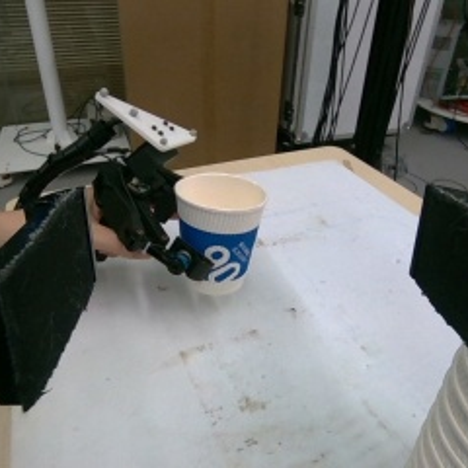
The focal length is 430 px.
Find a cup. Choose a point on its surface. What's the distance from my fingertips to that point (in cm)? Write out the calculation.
Where the fingertips would meet: at (253, 258), depth ≈ 11.2 cm
Cup: at (227, 238), depth ≈ 35.0 cm
Ahead = object depth − fingertip depth = 35.0 − 11.2 = 23.8 cm
Right of the fingertips ≈ -0.3 cm
Down from the fingertips ≈ -0.2 cm
Total distance = √(ahead² + right² + down²) = √(23.8² + (-0.3)² + (-0.2)²) = 23.8 cm
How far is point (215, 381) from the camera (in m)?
0.352
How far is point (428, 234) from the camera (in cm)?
9.9
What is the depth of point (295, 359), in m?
0.371
